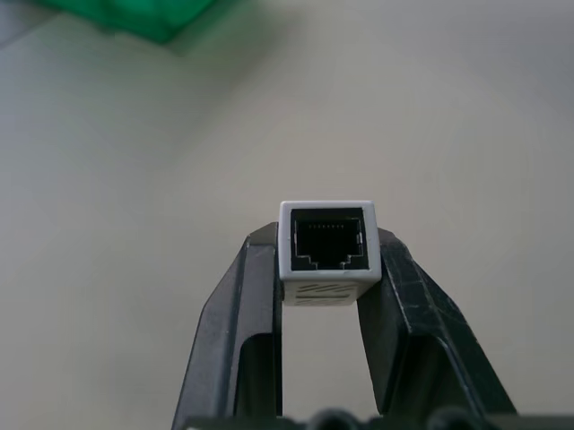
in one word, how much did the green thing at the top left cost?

unknown

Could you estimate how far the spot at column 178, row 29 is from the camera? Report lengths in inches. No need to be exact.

8

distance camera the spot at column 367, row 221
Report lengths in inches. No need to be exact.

3

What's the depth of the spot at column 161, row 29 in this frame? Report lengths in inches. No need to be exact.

8

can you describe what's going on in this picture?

two dark gripper fingers are holding a small white boxy coupler with its socket facing the camera. below is a plain, pale grey surface that's out of focus. part of a blurry green object shows at the top left.

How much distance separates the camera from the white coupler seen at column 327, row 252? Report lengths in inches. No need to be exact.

3

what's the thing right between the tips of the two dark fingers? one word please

coupler

